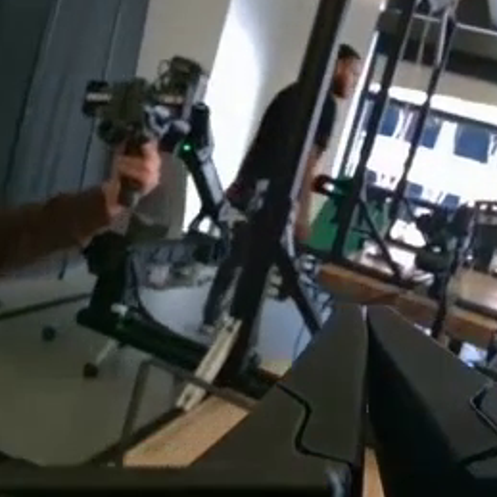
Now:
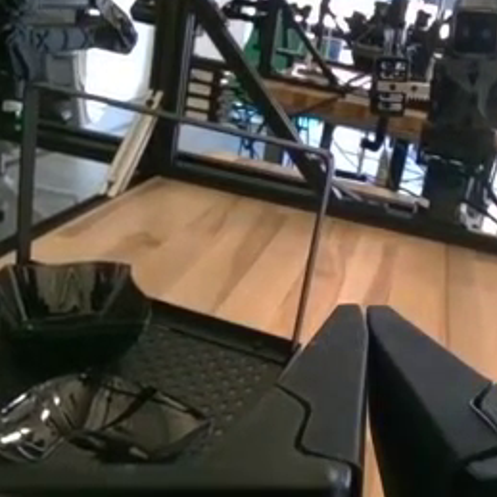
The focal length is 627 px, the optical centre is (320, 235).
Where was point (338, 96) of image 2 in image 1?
[400, 292]
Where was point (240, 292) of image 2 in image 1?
out of view
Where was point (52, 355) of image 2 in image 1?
out of view
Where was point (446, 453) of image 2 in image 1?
on the gripper
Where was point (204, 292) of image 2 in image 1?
out of view
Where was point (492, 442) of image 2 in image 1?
on the gripper
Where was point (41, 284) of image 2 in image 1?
out of view
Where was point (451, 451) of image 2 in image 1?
on the gripper
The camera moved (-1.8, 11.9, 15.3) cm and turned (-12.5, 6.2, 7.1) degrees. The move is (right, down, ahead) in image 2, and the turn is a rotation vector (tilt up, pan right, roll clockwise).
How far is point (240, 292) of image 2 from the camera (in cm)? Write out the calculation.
In image 1: out of view, so can't triangulate
Estimated depth ≈ 53.6 cm
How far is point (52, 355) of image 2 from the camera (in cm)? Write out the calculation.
In image 1: out of view, so can't triangulate
Estimated depth ≈ 38.7 cm
